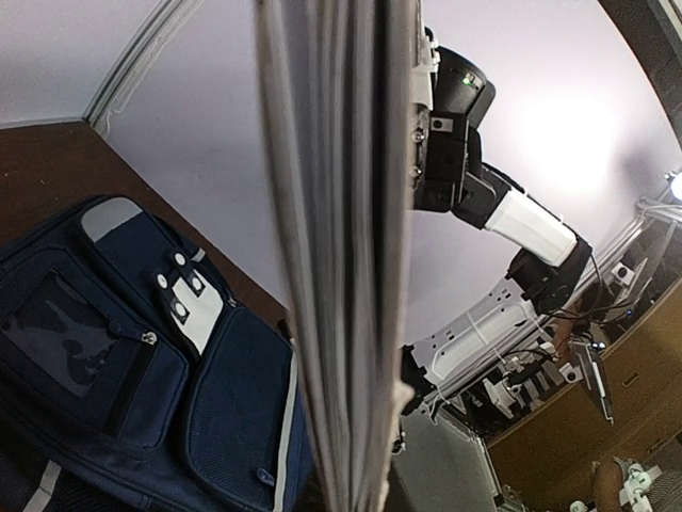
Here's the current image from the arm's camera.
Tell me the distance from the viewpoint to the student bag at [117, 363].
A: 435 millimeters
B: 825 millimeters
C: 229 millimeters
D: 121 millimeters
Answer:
C
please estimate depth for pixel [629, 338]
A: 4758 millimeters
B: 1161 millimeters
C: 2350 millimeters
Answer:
C
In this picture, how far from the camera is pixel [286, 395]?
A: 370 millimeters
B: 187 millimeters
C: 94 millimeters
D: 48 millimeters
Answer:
A
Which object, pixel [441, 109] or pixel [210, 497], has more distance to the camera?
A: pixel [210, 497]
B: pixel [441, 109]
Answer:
B
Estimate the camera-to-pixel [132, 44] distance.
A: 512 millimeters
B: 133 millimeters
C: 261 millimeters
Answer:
A
